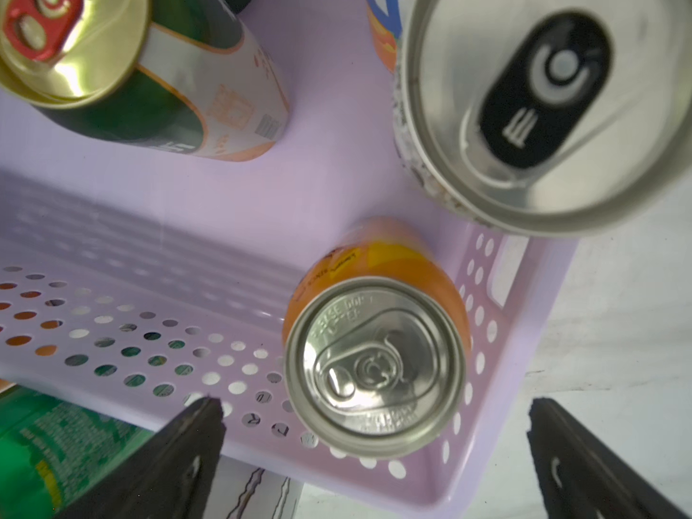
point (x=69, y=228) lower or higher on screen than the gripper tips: higher
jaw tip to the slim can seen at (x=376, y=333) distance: 2cm
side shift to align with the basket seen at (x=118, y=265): left by 18cm
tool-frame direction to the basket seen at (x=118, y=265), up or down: down
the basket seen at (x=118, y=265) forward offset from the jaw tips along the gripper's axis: 12cm
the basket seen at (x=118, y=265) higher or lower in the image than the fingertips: higher
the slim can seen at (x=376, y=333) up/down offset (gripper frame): up by 2cm
